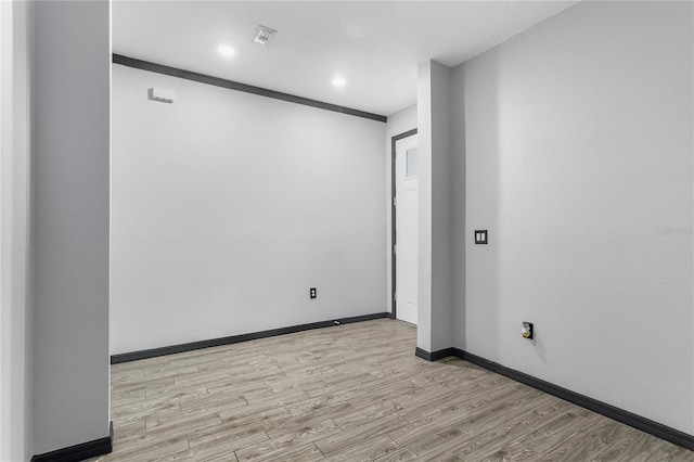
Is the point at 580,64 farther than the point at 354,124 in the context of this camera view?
No

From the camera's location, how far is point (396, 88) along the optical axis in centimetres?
386

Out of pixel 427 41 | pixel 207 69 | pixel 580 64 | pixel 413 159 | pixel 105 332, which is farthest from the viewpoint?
pixel 413 159

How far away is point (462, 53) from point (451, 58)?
10 centimetres

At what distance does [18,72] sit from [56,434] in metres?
1.67

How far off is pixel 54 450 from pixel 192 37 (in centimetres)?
285

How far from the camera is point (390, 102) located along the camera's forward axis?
14.1 feet

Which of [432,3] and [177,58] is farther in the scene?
[177,58]

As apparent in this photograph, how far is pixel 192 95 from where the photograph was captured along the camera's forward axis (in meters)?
3.51

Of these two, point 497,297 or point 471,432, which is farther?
point 497,297

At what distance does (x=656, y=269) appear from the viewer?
2033mm

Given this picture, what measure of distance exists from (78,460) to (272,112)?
3340 millimetres

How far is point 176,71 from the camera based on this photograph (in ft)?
11.2

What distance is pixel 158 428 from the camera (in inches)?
81.4

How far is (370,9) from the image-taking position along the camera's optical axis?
249 cm

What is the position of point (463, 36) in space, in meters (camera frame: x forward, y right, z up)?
(2.82, 0.92, 1.54)

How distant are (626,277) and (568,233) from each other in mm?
426

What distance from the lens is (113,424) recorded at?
6.89 feet

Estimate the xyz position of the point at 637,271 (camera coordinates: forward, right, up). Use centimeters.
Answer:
(211, 172, -24)

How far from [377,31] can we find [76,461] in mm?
3268

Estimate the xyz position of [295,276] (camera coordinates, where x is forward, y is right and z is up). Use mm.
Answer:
(4094, -591, -517)

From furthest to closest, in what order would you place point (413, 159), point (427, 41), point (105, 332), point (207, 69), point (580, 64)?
point (413, 159)
point (207, 69)
point (427, 41)
point (580, 64)
point (105, 332)

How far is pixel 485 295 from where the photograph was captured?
305cm
